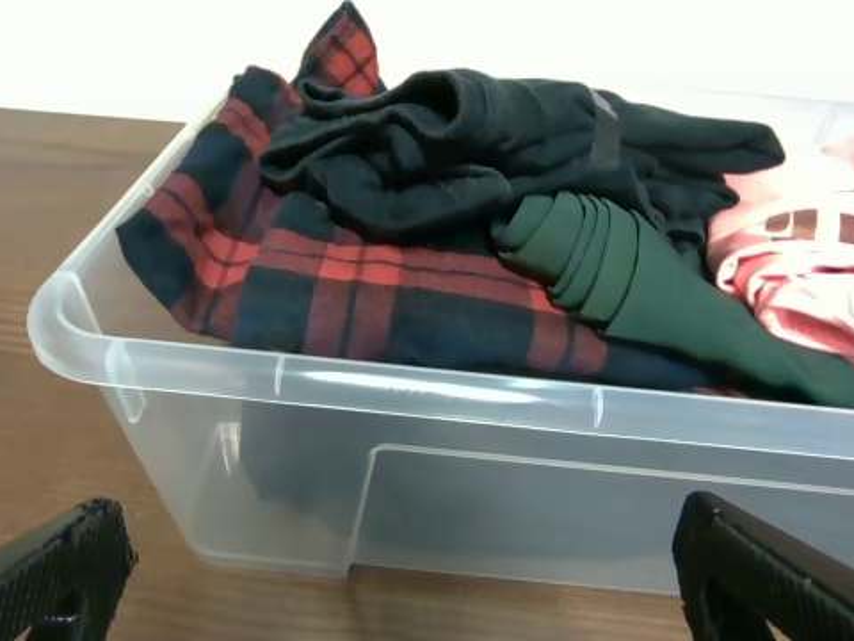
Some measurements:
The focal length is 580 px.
The sideways and vertical offset from the gripper's axis to the garment at (422,159) is 1.2 centimetres to the right and 3.4 centimetres up.
The left/right gap between the gripper fingers and the plaid at (267,278) measures 4.2 centimetres to the left.
The camera sees the container at (331,463) at a depth of 18.4 centimetres.
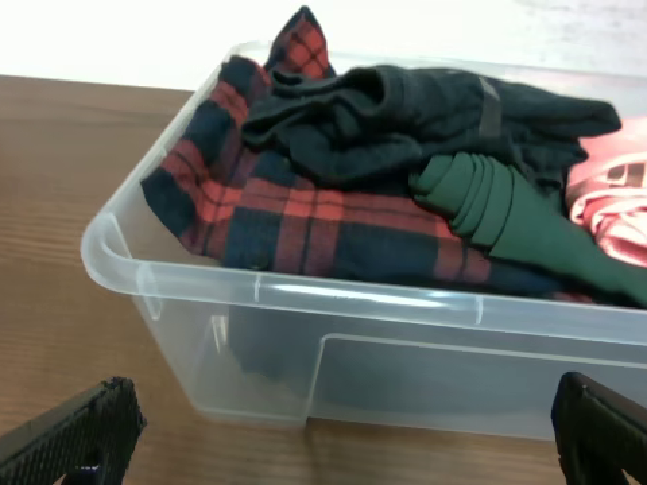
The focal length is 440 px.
The sideways and vertical offset from the gripper's axis to the garment at (361,123) is 1.3 centimetres to the right and 3.1 centimetres up.
The left/right gap between the gripper fingers and the plaid at (250,216) measures 4.1 centimetres to the left.
The camera sees the plaid at (250,216) at a depth of 21.4 centimetres.
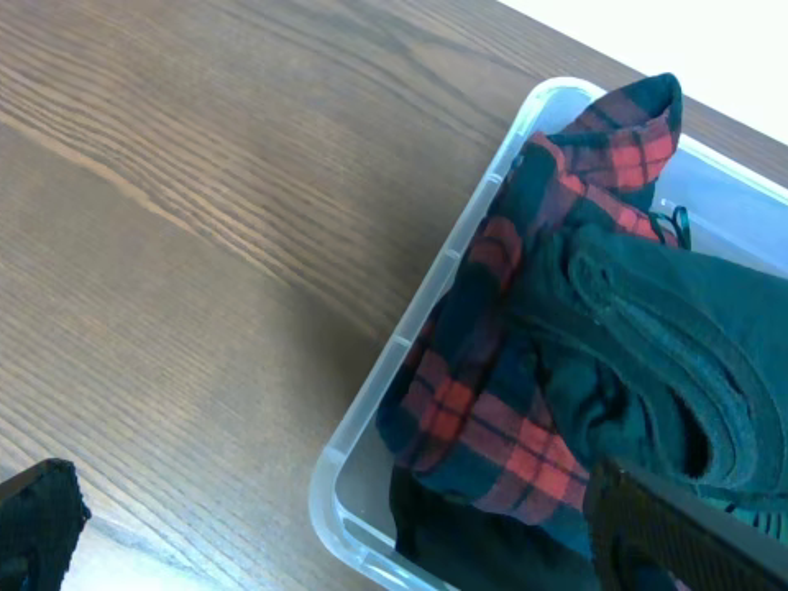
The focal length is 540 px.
The left/right gap between the gripper fingers and the dark green cloth at (690,343) measures 14.8 centimetres to the right.
The camera sees the dark green cloth at (690,343) at a depth of 21.1 centimetres.
